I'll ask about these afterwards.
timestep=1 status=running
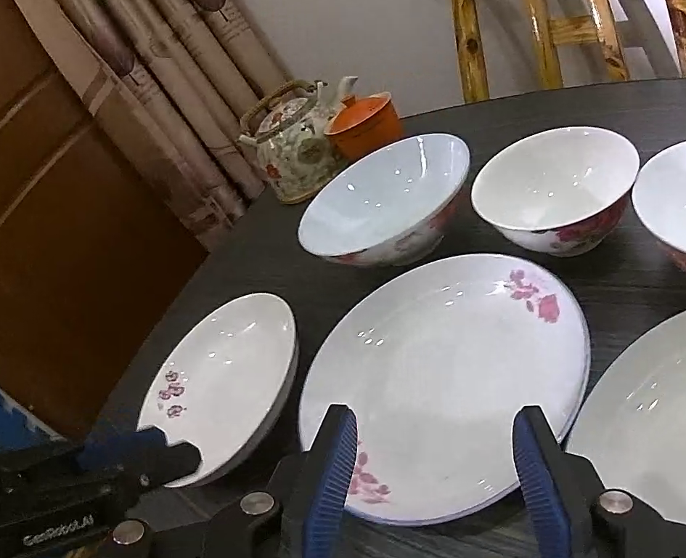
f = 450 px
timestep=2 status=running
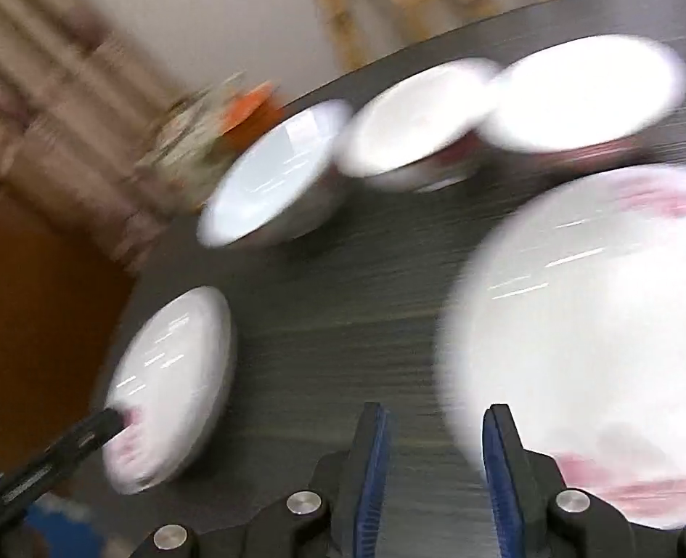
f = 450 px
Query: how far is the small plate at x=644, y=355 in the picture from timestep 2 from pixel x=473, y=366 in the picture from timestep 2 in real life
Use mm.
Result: ~81 millimetres
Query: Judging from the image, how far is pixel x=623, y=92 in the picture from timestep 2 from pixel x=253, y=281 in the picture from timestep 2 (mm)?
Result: ~310 millimetres
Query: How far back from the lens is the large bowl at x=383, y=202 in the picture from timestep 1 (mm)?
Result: ~365 millimetres
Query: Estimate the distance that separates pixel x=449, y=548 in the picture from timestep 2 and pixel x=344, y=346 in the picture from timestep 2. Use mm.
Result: ~134 millimetres
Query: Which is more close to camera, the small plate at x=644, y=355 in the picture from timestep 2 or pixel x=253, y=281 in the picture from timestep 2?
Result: The small plate at x=644, y=355 in the picture from timestep 2
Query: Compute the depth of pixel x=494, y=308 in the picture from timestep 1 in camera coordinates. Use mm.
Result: ~245 millimetres
